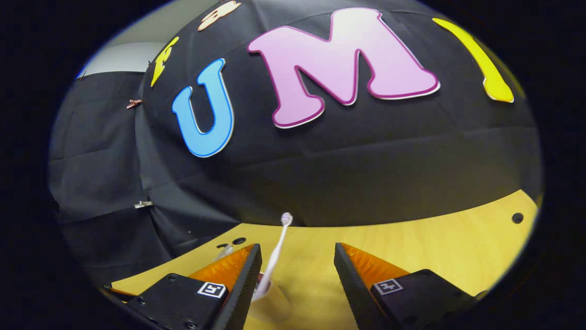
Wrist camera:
Prompt: Given the spot at (353,161) and the spot at (300,300), return the one farther from the camera.
Response: the spot at (353,161)

Prompt: which is nearer, the spot at (314,246) or the spot at (216,242)
Response: the spot at (314,246)

Prompt: Please tell me the depth of the spot at (375,178) as seen from the camera. (Unit: centimeters)
Response: 32.5 cm

Prompt: Is distance camera to the spot at (205,179) smaller than 30 cm? Return a boolean.
Response: false

Prompt: How far does the camera sit from the spot at (289,183), in centimeters?
Response: 42.0 cm

